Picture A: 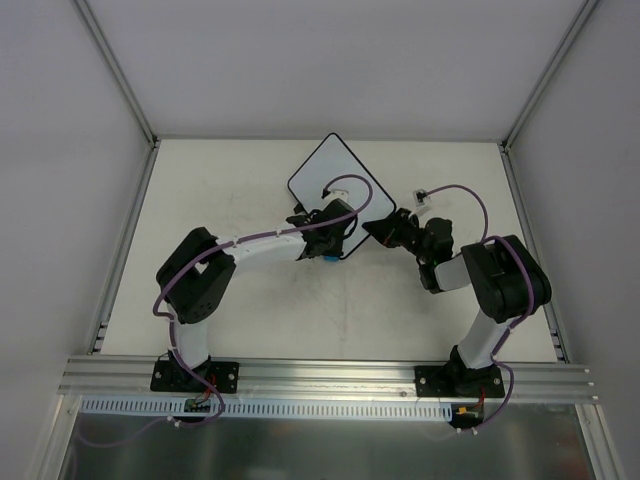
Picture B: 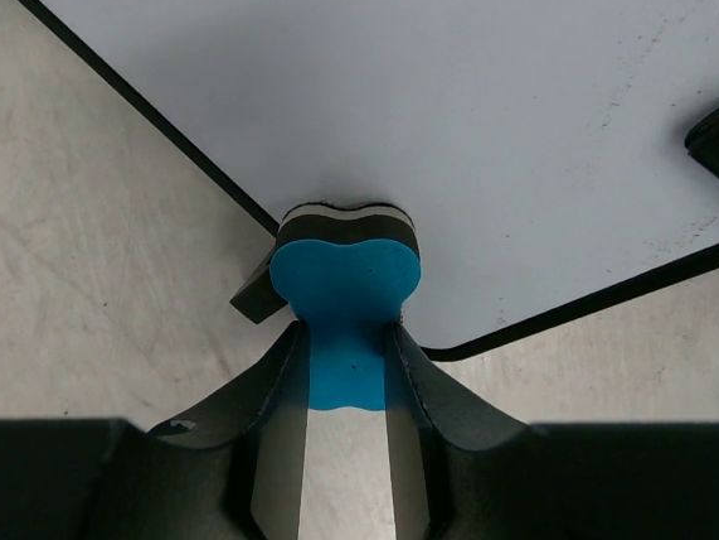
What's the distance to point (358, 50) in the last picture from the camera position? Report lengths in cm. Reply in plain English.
Approximately 11.5 cm.

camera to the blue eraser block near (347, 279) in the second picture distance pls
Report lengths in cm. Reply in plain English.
12.9 cm, roughly.

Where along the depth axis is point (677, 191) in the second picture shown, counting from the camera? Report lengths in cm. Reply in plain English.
Roughly 10.6 cm.

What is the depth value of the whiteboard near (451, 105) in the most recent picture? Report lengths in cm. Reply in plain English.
Approximately 11.4 cm.

